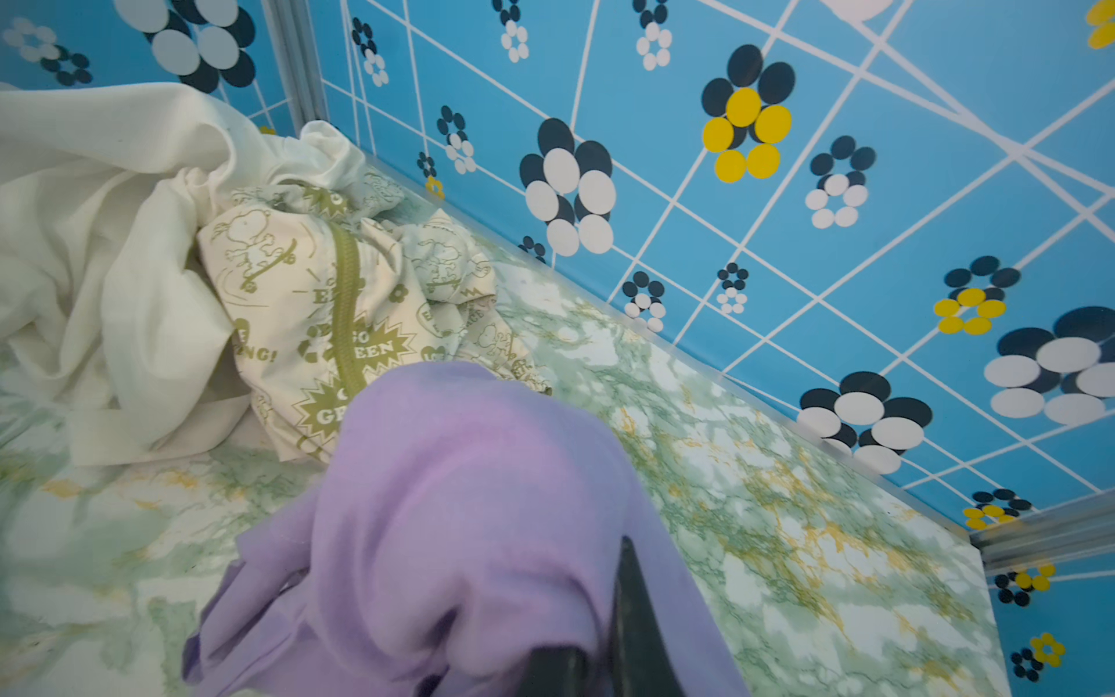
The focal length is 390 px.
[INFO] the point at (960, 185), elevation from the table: 0.305 meters
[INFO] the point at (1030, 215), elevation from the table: 0.310 meters
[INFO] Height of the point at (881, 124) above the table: 0.317 meters
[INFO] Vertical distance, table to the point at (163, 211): 0.146 meters
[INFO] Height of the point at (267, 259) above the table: 0.161 meters
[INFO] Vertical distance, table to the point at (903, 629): 0.000 meters
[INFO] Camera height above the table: 0.395 meters
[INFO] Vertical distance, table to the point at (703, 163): 0.217 meters
